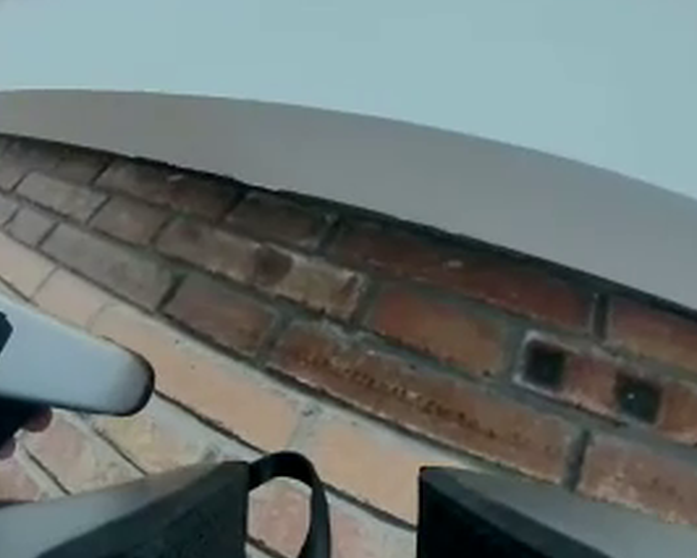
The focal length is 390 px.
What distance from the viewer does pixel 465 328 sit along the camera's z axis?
0.970 feet

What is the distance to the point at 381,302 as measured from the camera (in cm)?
31.6

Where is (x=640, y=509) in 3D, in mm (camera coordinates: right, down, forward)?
(196, 154, 211)

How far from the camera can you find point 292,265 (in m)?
0.346

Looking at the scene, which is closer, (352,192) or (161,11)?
(352,192)

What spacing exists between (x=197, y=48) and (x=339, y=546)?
1.417ft

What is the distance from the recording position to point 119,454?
274mm

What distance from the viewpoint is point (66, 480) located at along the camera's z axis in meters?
0.265

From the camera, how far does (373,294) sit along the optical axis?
321 mm

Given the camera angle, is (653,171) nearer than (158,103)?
Yes

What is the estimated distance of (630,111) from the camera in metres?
0.212

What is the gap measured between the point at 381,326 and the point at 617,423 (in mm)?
188

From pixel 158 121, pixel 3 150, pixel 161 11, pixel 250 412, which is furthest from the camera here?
pixel 3 150

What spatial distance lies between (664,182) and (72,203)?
0.599 meters

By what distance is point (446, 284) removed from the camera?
317 millimetres

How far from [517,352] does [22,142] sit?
84.3cm

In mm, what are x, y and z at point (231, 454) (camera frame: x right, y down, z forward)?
(-84, 128, 267)

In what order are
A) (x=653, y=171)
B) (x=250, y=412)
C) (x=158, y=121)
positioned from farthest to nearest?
(x=158, y=121)
(x=250, y=412)
(x=653, y=171)

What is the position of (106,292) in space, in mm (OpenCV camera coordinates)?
(-246, 14, 362)

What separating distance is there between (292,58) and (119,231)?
10.73 inches

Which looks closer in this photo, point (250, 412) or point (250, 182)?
point (250, 412)

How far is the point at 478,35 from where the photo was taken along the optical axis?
27.6cm

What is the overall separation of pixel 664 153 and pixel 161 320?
0.396 metres
